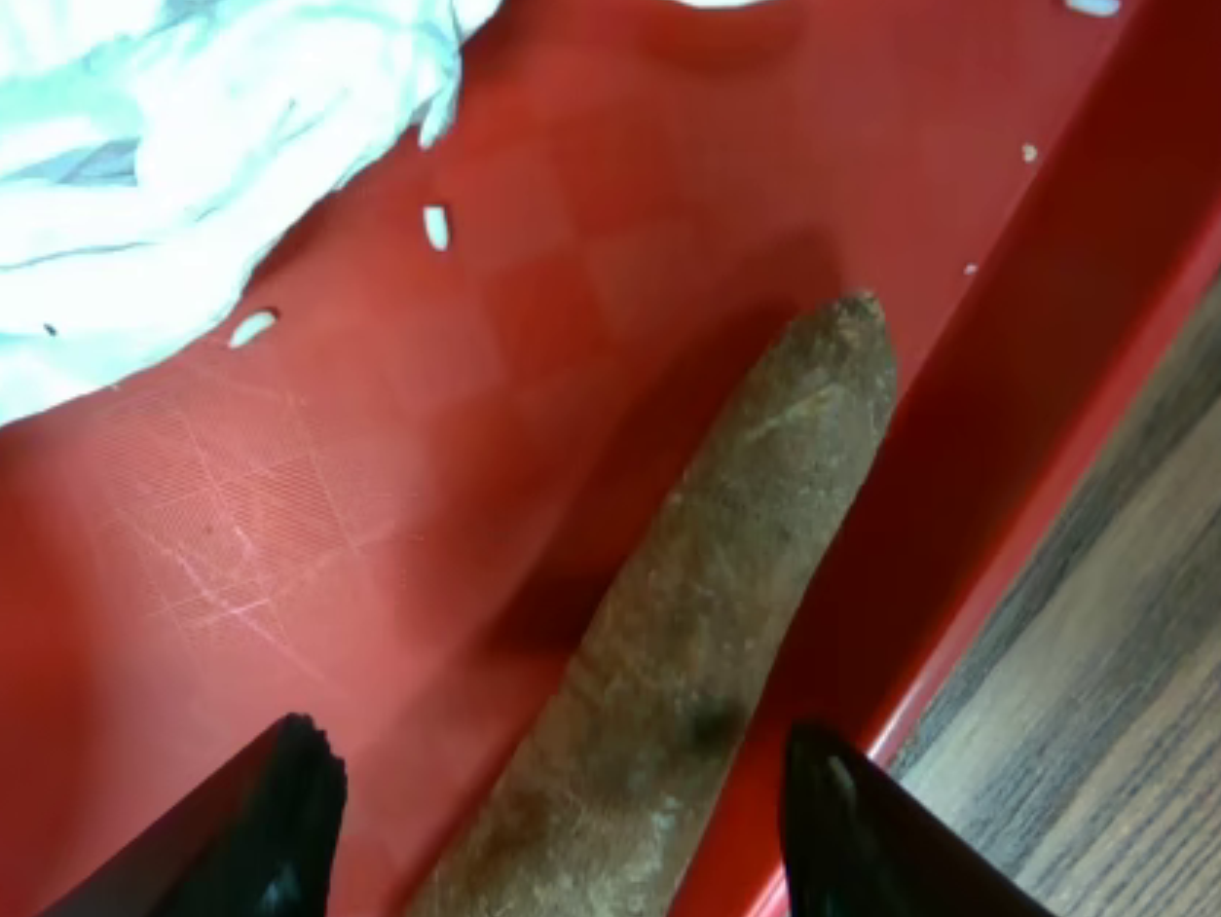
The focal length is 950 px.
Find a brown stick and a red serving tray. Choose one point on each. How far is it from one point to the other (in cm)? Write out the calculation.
Brown stick: pixel (562, 868), depth ≈ 9.8 cm
Red serving tray: pixel (314, 527), depth ≈ 11.2 cm
Difference across the image ≈ 4.5 cm
Depth difference = 11.2 − 9.8 = 1.4 cm
Distance = √(difference across the image² + depth difference²) = √(4.5² + 1.4²) = 4.7 cm
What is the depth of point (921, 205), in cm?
10.2
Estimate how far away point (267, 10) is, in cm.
8.2
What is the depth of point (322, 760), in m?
0.091
